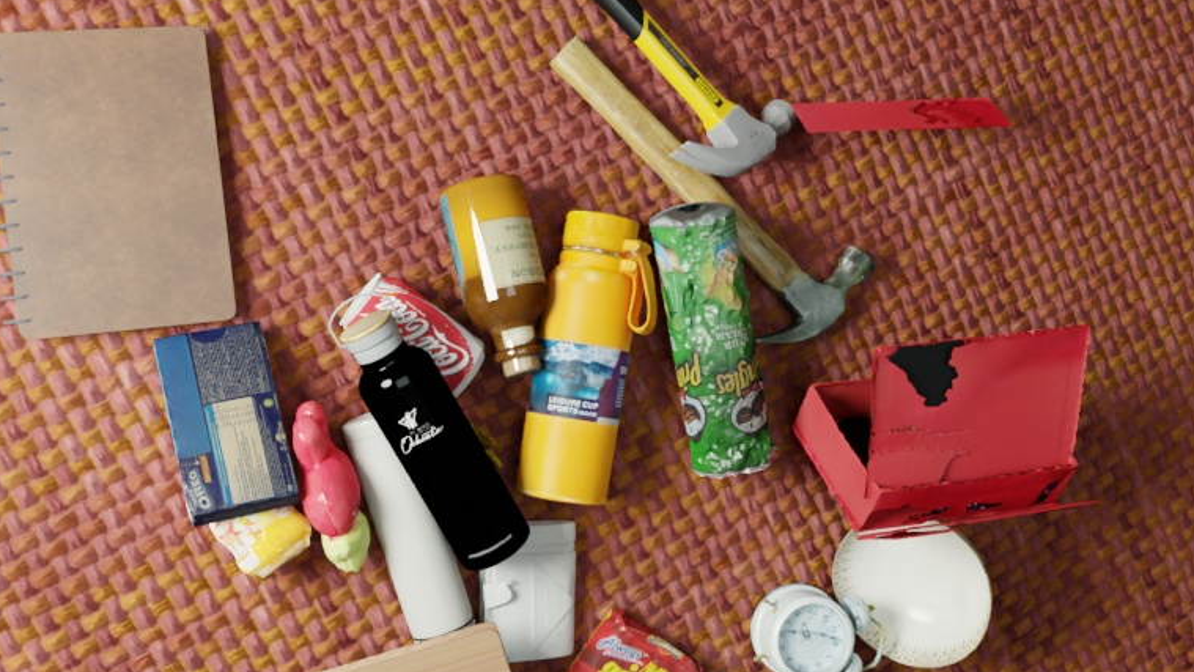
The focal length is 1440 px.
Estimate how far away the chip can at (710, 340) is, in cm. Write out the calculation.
Edge pixels: (689, 202), (735, 476)
Actual size across the view ≈ 22.9 cm
Apparent size = √((735 - 689)² + (476 - 202)²) = 278 px
Distance = focal length · actual size / apparent size = 1440 · 22.9 / 278 = 118.6 cm
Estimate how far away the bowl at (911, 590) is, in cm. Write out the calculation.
Edge pixels: (833, 594), (992, 595)
Actual size across the view ≈ 13.9 cm
Apparent size = √((992 - 833)² + (595 - 594)²) = 159 px
Distance = focal length · actual size / apparent size = 1440 · 13.9 / 159 = 125.9 cm
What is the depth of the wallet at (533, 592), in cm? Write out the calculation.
Edge pixels: (532, 521), (532, 661)
Actual size across the view ≈ 11.5 cm
Apparent size = 661 - 521 = 140 px
Distance = focal length · actual size / apparent size = 1440 · 11.5 / 140 = 118.3 cm
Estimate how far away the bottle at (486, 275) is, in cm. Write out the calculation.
Edge pixels: (477, 177), (523, 374)
Actual size across the view ≈ 16.1 cm
Apparent size = √((523 - 477)² + (374 - 177)²) = 202 px
Distance = focal length · actual size / apparent size = 1440 · 16.1 / 202 = 114.8 cm
